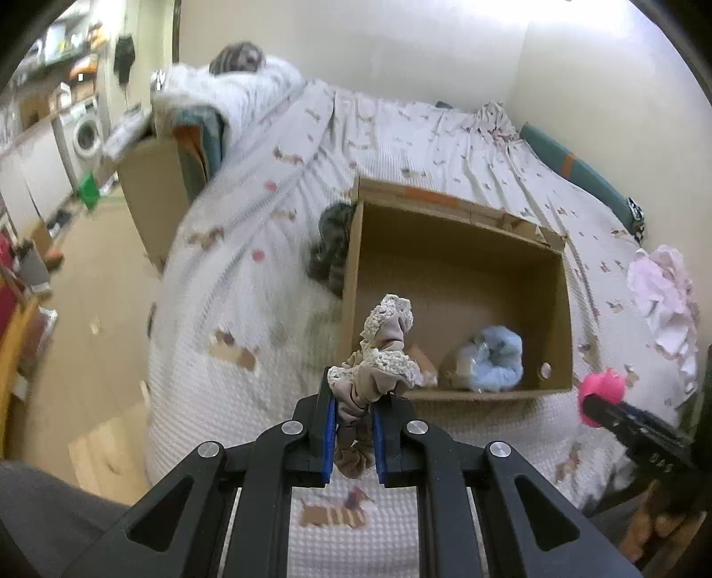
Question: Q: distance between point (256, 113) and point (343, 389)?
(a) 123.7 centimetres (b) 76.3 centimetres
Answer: b

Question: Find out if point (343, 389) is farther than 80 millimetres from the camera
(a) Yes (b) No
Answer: a

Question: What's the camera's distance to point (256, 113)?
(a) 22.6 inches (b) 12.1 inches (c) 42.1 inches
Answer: a

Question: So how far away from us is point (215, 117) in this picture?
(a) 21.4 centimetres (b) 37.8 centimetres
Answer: b

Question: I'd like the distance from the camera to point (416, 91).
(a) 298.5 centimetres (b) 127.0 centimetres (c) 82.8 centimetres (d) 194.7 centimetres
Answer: b

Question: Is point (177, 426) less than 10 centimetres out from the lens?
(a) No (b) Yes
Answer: a

